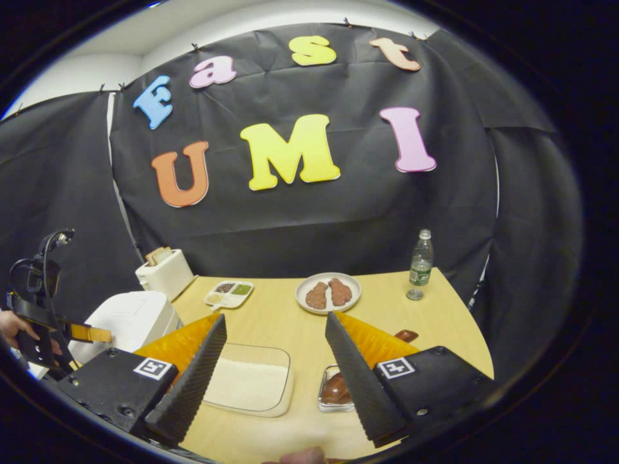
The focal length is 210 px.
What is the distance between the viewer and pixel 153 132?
2.193 feet

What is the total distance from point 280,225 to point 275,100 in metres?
0.605

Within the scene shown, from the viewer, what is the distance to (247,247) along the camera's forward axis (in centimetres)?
82.8

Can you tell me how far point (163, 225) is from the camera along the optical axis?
79.2cm

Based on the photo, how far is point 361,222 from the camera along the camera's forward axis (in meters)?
0.771

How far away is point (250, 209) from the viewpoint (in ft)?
2.620

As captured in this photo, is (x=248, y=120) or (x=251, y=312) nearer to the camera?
(x=251, y=312)

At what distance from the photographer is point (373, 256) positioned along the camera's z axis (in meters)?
0.800

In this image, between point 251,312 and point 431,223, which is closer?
point 251,312

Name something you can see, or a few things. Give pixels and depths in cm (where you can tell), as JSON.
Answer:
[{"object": "holder", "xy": [336, 390]}, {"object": "cooker", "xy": [131, 319], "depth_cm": 28.1}, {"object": "rice tray", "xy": [250, 385], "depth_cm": 29.2}]

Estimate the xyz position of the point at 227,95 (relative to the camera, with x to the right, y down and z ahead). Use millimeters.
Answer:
(-322, -694, 672)

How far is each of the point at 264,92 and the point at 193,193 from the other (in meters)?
0.603

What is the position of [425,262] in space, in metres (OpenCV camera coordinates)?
(0.311, 0.087, 0.482)

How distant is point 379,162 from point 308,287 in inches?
22.72

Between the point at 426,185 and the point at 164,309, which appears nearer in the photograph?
the point at 164,309

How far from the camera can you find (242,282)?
72.7cm

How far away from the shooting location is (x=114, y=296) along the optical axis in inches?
13.97

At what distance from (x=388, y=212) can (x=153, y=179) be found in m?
1.036
